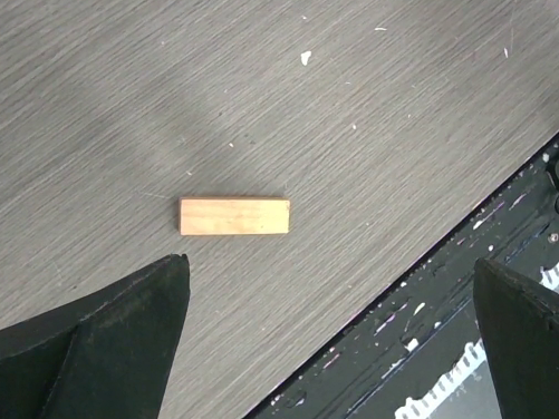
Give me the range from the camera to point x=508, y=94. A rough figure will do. Roughly 40 cm from the viewpoint.
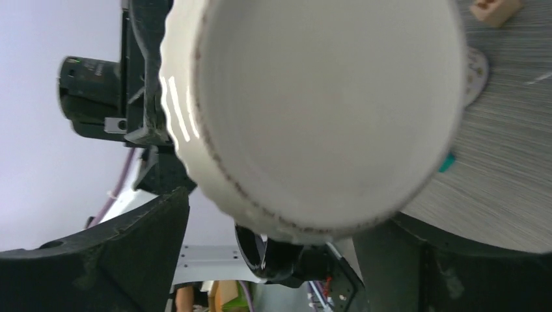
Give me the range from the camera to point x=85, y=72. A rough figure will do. Roughly 23 cm from the viewpoint.
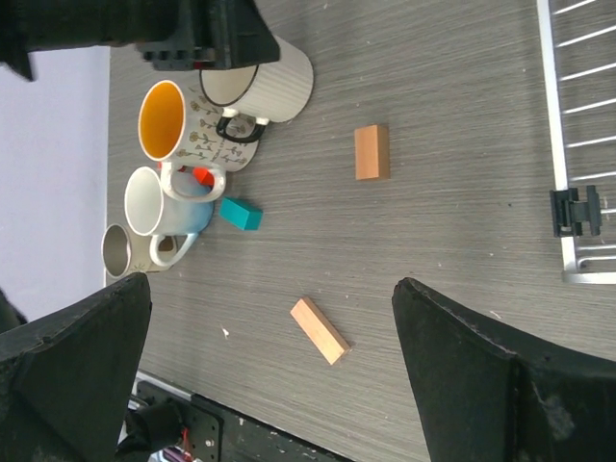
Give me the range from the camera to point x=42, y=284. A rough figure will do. Roughly 73 cm from the viewpoint.
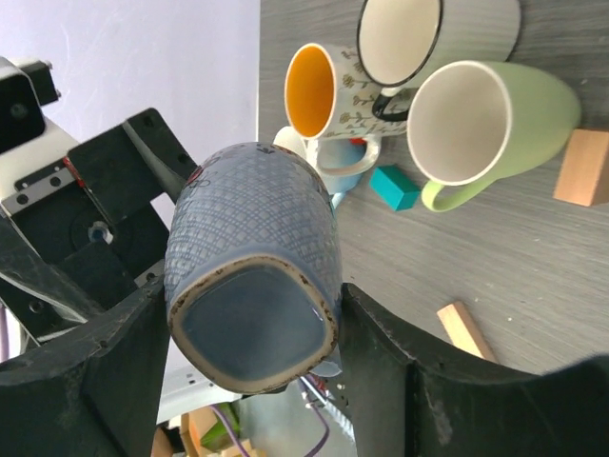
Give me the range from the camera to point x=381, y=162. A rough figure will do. Roughly 49 cm from the viewpoint.
